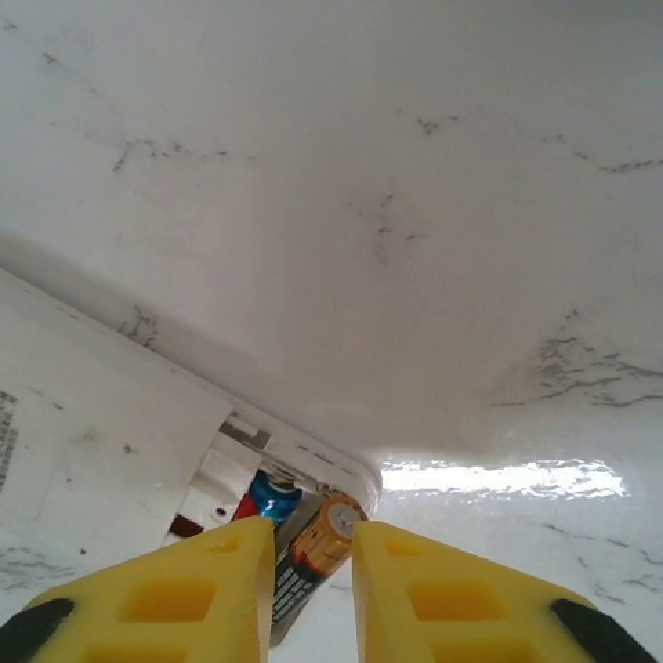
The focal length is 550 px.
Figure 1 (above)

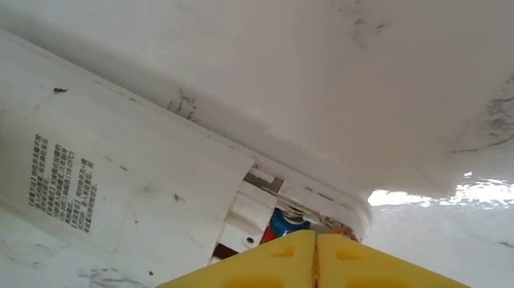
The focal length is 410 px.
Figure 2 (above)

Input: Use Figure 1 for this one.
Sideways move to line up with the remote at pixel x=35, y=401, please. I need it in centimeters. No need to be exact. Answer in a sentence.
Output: Lining my fingers up with the remote at pixel x=35, y=401 takes a sideways move of 6 centimeters to the left.
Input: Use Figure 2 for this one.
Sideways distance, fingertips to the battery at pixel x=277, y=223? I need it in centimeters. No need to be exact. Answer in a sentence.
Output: The lateral offset of the battery at pixel x=277, y=223 from the gripper fingertips is 1 centimeter to the left.
